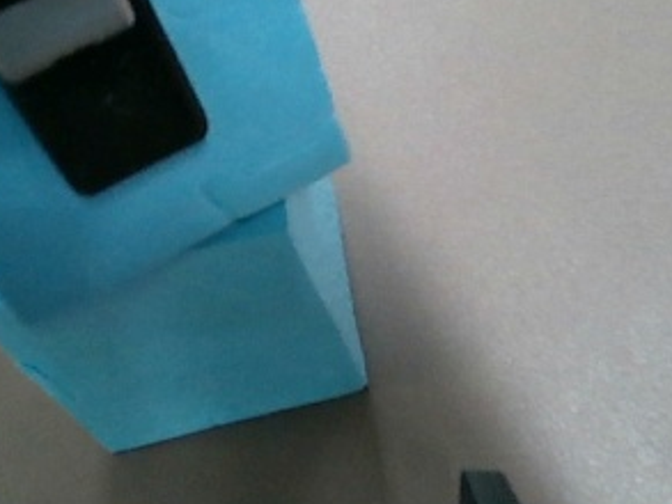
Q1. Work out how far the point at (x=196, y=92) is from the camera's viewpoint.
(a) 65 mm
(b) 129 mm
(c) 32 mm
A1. b

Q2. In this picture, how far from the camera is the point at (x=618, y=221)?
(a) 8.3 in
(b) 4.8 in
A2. a

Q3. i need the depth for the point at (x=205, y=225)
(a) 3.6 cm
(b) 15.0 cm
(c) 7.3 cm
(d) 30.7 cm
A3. b

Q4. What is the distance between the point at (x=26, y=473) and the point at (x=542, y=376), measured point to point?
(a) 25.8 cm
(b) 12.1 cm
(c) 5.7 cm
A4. b

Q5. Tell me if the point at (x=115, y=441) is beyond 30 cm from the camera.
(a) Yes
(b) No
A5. b

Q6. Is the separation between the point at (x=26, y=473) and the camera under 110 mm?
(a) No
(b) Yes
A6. a

